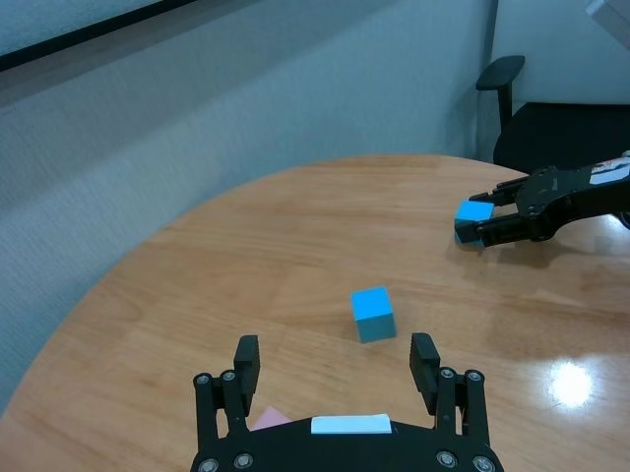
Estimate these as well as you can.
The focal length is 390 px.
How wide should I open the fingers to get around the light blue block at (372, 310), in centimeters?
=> It's about 2.9 centimeters across.
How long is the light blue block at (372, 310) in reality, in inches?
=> I'd say 1.6 inches.
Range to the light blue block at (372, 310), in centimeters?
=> The depth is 30.3 centimeters.
